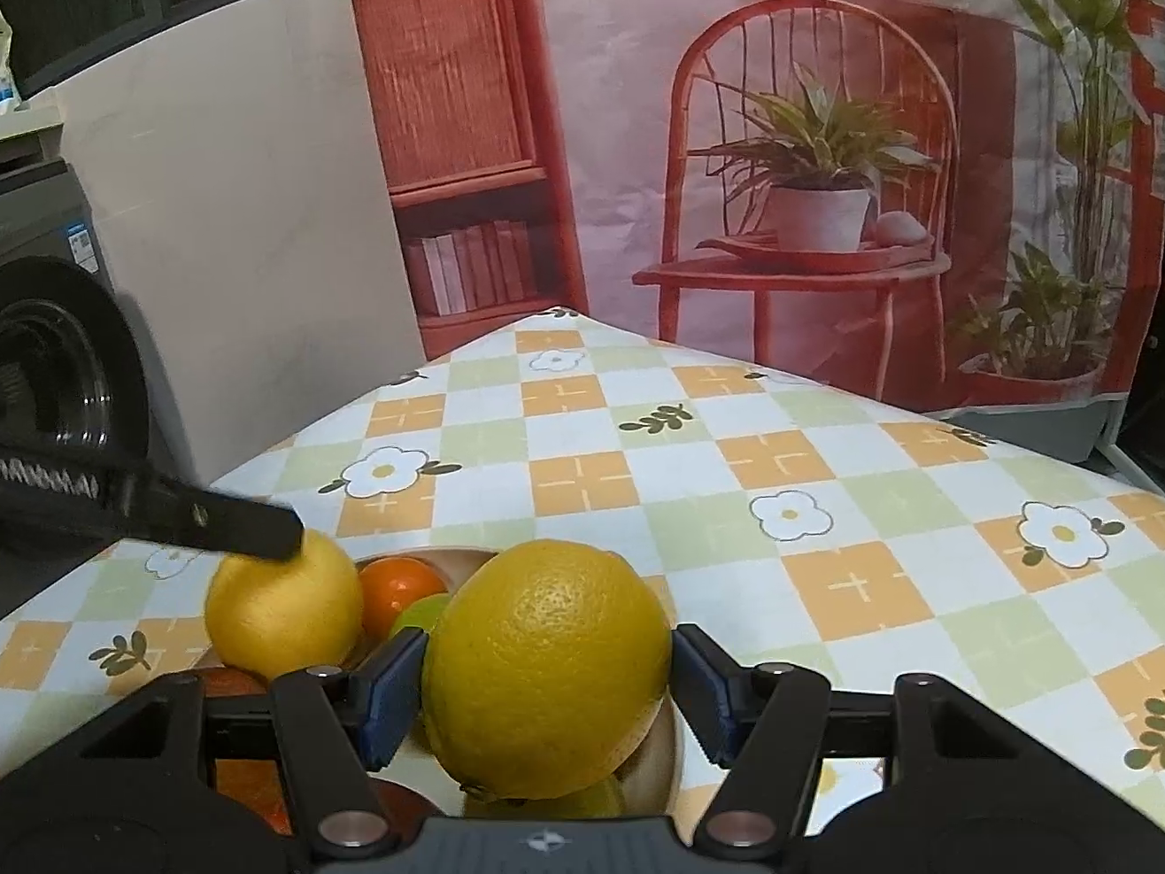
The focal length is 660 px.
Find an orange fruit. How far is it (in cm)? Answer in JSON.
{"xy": [395, 581], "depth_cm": 25.4}
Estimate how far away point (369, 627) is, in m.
0.25
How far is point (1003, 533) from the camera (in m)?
0.27
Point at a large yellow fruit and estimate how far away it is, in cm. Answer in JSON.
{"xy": [547, 657], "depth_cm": 11.5}
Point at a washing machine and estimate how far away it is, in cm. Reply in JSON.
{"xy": [11, 325], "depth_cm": 75.5}
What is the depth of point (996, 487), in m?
0.30
